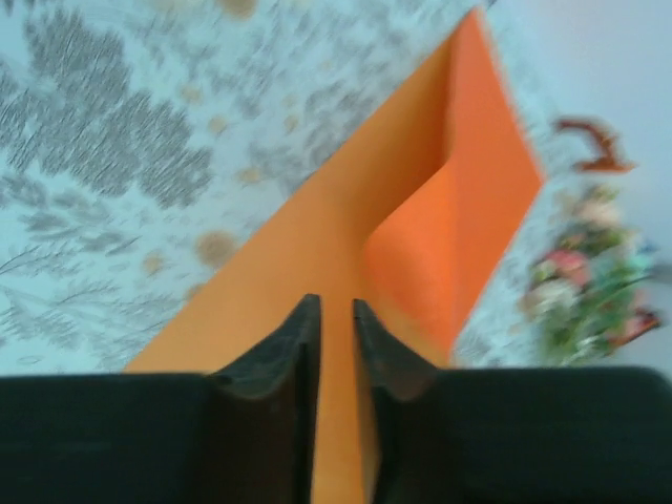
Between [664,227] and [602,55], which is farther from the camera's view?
[664,227]

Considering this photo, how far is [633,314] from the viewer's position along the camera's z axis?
2.813 feet

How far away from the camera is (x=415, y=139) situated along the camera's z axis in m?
0.449

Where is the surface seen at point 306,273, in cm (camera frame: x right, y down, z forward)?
(-2.4, 1.9, 38.1)

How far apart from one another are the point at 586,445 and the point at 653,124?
73.9 cm

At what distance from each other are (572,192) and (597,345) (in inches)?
13.43

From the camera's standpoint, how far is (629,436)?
1.17 inches

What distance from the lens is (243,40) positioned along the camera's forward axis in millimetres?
329

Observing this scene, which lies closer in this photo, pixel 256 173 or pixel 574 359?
pixel 256 173

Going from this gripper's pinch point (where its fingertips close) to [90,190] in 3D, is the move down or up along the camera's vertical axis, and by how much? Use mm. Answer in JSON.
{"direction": "up", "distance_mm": 61}

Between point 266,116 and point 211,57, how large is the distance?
0.061 meters

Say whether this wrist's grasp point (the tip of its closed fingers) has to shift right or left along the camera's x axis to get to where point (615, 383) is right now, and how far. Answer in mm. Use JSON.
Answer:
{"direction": "right", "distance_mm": 22}

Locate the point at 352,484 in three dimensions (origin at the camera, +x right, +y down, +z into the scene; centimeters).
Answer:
(2.0, 22.5, 39.7)

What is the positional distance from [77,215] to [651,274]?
104.7 cm

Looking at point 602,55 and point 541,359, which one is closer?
point 602,55

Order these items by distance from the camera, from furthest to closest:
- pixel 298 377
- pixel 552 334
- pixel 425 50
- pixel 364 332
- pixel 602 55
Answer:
pixel 552 334, pixel 602 55, pixel 425 50, pixel 364 332, pixel 298 377

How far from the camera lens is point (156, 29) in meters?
0.290

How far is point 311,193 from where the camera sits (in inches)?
15.06

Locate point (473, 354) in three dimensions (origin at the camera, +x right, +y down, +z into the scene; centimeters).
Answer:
(19.9, 14.3, 57.9)

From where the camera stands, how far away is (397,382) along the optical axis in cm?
7.3

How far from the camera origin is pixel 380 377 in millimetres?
77

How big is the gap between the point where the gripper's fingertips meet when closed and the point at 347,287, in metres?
0.257

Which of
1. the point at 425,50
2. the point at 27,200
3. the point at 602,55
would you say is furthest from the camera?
the point at 602,55

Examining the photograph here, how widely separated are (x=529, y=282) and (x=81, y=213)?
2.051 feet

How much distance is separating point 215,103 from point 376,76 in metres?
0.180

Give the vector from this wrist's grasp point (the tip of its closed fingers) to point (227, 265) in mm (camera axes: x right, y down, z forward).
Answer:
(-88, -9, 190)

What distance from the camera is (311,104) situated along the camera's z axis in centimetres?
37.5
